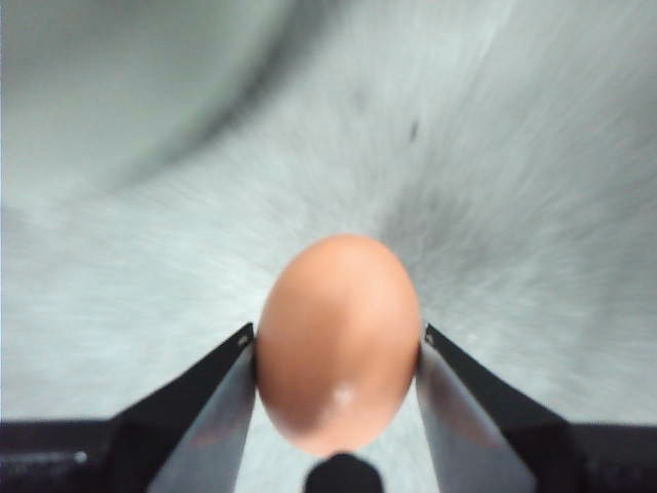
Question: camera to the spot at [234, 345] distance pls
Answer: Approximately 111 mm

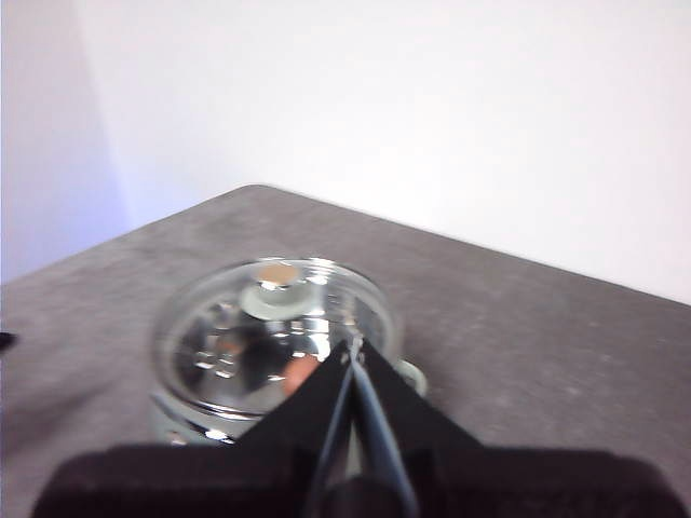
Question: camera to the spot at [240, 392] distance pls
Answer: Approximately 549 mm

